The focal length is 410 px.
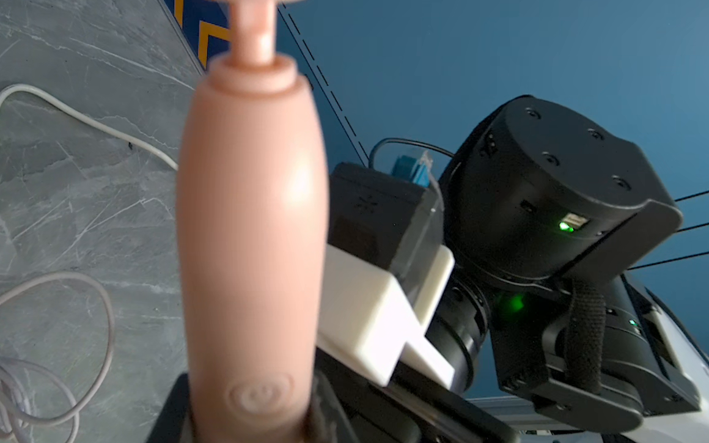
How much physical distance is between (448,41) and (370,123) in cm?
15.2

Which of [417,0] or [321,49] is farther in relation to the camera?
[321,49]

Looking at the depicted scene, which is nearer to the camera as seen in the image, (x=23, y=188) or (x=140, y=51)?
(x=23, y=188)

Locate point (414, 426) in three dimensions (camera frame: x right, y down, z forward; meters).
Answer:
(0.018, 0.064, 0.160)

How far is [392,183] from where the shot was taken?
0.393ft

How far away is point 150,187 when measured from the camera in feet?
1.519

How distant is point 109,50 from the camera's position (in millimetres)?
457

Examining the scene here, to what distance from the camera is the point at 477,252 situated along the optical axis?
21.5 centimetres

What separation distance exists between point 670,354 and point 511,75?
0.393 m

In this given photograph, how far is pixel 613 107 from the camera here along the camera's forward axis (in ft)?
1.878

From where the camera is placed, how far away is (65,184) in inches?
14.57

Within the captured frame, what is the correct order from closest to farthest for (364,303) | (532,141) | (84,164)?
(364,303)
(532,141)
(84,164)

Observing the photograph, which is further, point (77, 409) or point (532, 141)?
point (77, 409)

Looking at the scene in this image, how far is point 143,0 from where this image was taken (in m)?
0.531

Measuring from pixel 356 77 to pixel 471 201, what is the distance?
1.530ft

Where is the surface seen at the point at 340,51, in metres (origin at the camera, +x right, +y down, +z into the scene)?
(-0.023, -0.243, 0.613)

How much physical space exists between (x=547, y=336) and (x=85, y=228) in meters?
0.395

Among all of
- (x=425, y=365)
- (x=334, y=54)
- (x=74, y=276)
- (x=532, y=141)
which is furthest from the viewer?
(x=334, y=54)

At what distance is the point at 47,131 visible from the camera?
14.37 inches

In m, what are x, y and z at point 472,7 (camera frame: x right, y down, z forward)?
(0.147, -0.260, 0.553)

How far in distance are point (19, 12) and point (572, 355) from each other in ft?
1.816

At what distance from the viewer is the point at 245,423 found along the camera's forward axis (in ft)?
0.236

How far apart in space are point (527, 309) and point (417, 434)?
10.8cm
